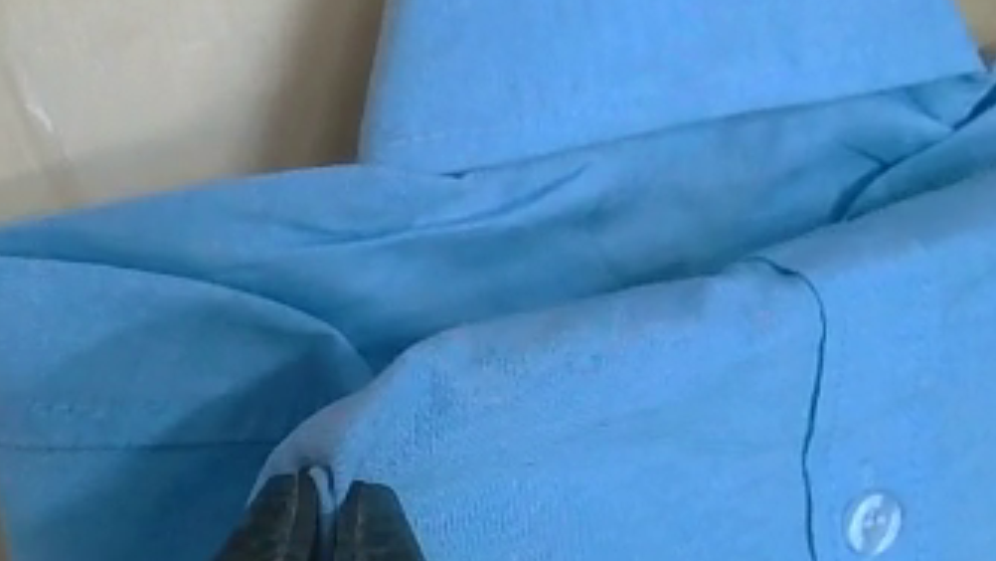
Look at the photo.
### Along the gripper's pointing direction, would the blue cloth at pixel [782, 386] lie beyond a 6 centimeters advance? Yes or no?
no

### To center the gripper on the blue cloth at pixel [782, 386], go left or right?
right

